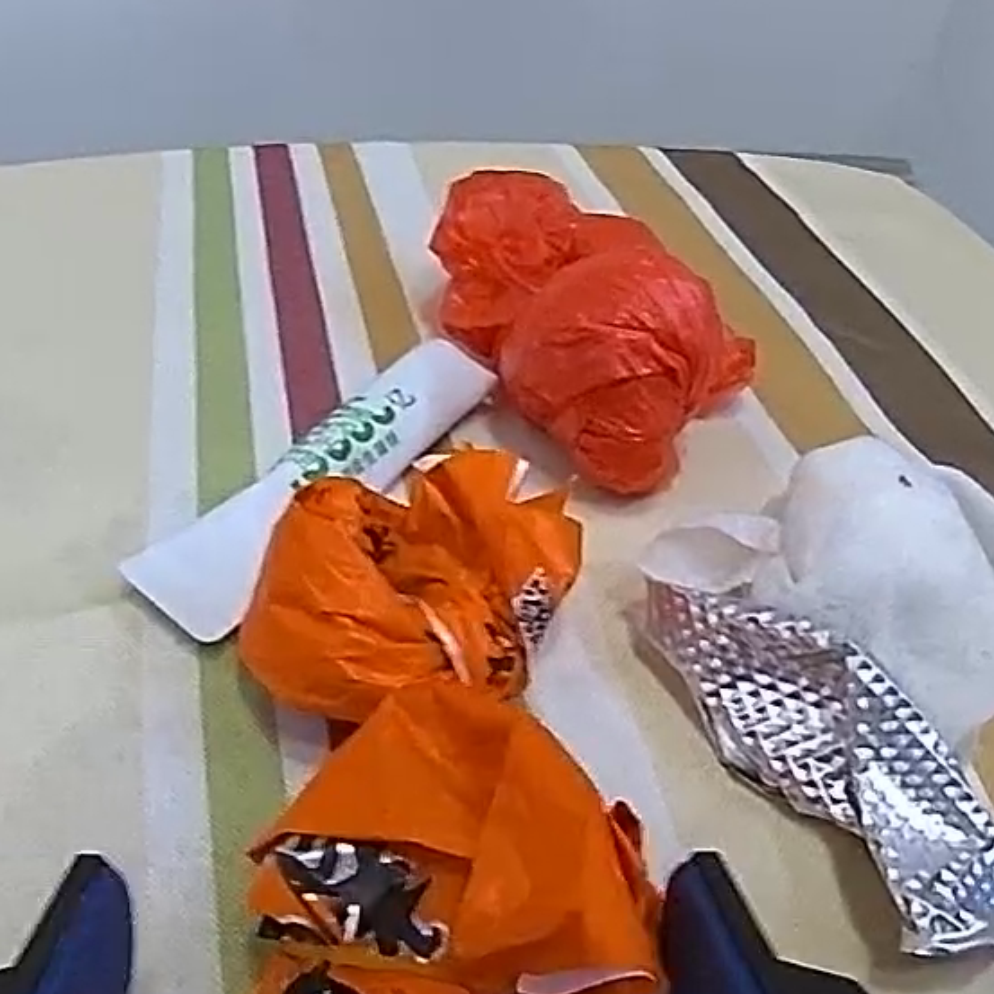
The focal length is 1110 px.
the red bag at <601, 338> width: 4.3 cm.
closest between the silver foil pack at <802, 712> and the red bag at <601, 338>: The silver foil pack.
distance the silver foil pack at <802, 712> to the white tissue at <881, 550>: 3.0 cm.
